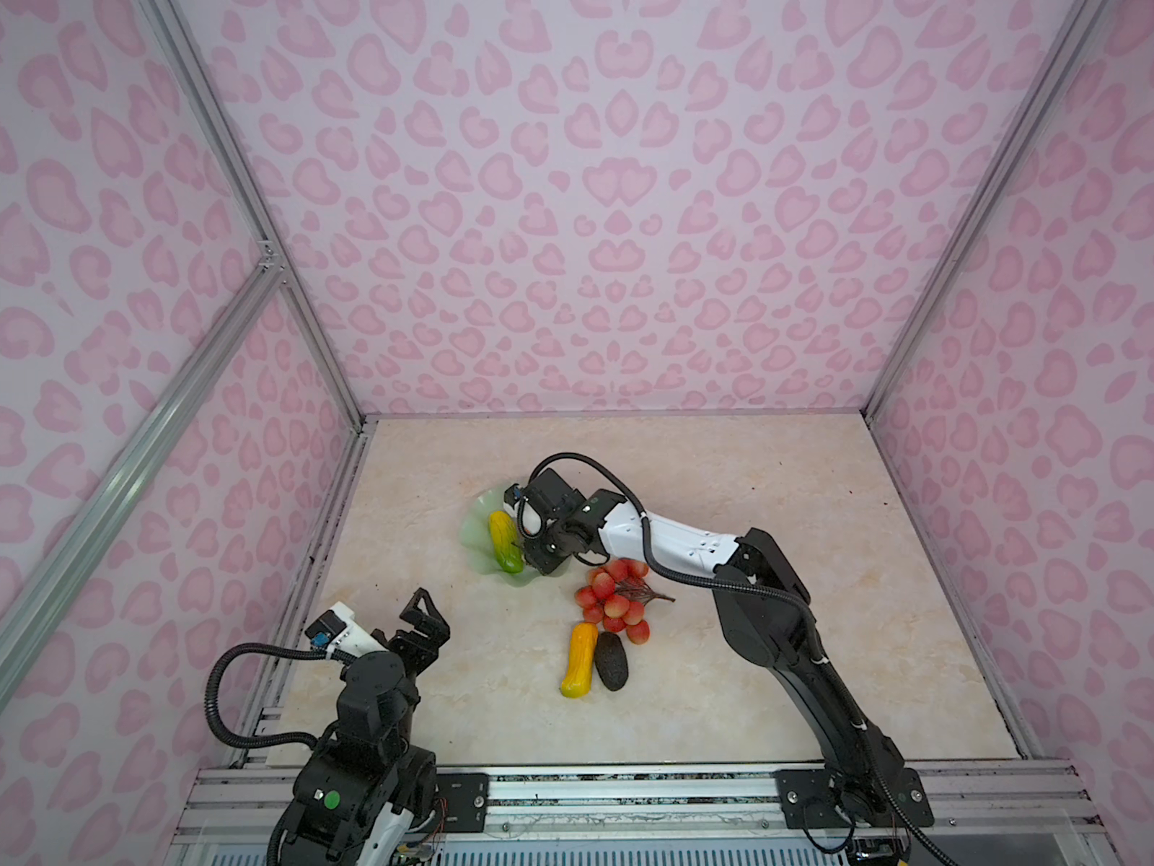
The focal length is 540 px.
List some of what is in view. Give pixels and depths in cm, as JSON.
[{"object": "dark fake avocado", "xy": [609, 646], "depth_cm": 86.8}]
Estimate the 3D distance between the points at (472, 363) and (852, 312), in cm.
78.5
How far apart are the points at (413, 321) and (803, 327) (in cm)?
78.9
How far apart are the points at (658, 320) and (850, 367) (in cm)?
45.4
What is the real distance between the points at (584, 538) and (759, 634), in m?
0.250
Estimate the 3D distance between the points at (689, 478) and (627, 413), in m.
0.229
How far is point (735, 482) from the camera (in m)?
1.106
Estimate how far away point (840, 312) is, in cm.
107.3
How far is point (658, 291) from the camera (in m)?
1.045
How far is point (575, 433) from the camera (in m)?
1.203
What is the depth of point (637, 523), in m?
0.673
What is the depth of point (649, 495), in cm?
109.8
